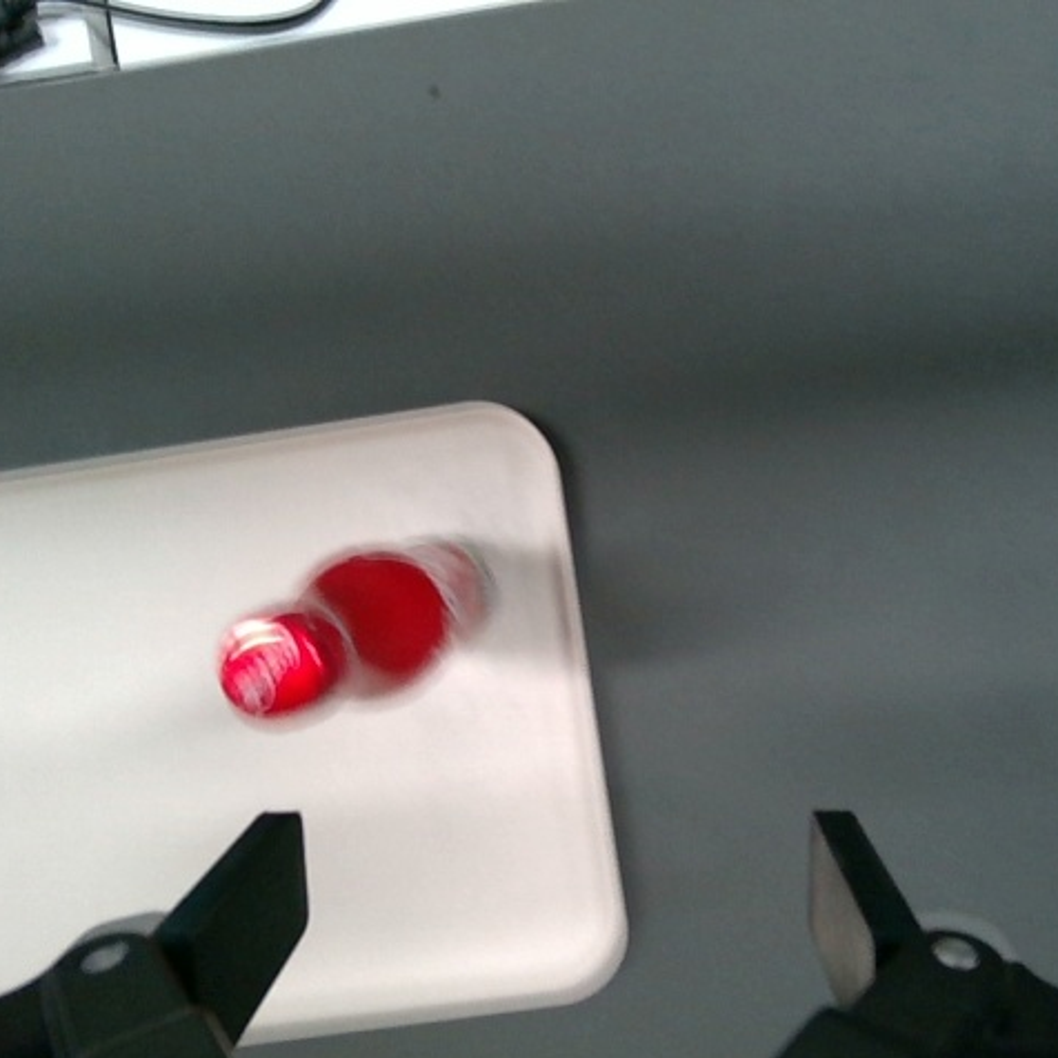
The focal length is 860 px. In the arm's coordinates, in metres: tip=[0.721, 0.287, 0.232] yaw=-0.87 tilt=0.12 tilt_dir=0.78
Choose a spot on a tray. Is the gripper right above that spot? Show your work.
Tray: at (125, 734)
Where the gripper would land: (588, 647)
Error right in the picture ≈ -0.211 m
Error up in the picture ≈ -0.036 m
Picture right, in the arm's axes = (cos(yaw), sin(yaw)) = (cos(-0.87), sin(-0.87)) = (0.645, -0.764)
Picture up, in the arm's axes = (-sin(yaw), cos(yaw)) = (0.764, 0.645)
Move = error right × picture right + error up × picture up = -0.211 × (0.645, -0.764) + (-0.036) × (0.764, 0.645) = (-0.164, 0.138) m
New position = tip + move = (0.721, 0.287) + (-0.164, 0.138) = (0.557, 0.425) m
Distance to move = √((-0.164)² + 0.138²) = 0.214 m
Lined up (within 0.02 m)? 0.214 ≥ 0.02, so no
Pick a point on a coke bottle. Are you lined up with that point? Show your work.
Coke bottle: at (358, 627)
Where the gripper would land: (588, 647)
Error right in the picture ≈ -0.065 m
Error up in the picture ≈ 0.025 m
Picture right, in the arm's axes = (cos(yaw), sin(yaw)) = (cos(-0.87), sin(-0.87)) = (0.645, -0.764)
Picture up, in the arm's axes = (-sin(yaw), cos(yaw)) = (0.764, 0.645)
Move = error right × picture right + error up × picture up = -0.065 × (0.645, -0.764) + 0.025 × (0.764, 0.645) = (-0.023, 0.066) m
New position = tip + move = (0.721, 0.287) + (-0.023, 0.066) = (0.698, 0.353) m
Distance to move = √((-0.023)² + 0.066²) = 0.070 m
Lined up (within 0.02 m)? 0.070 ≥ 0.02, so no
